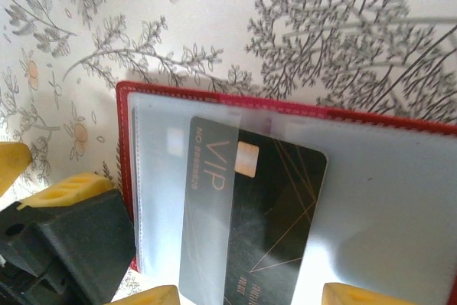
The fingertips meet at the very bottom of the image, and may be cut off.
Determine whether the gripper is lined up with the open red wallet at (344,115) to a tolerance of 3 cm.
no
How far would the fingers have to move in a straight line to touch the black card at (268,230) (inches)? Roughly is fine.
about 1 in
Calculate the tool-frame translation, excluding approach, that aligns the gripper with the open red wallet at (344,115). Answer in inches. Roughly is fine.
right by 1 in; up by 2 in
